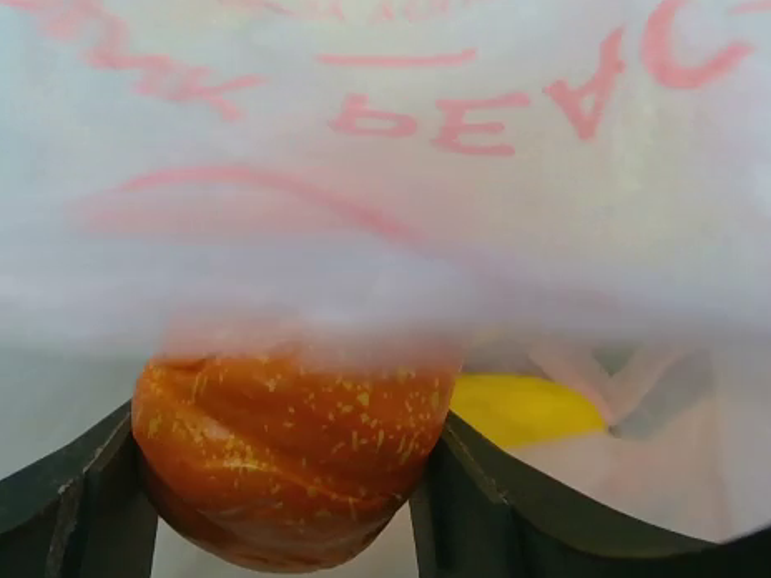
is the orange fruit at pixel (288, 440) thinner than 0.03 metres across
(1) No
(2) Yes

(1)

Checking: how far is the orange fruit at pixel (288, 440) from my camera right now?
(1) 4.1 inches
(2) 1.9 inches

(1)

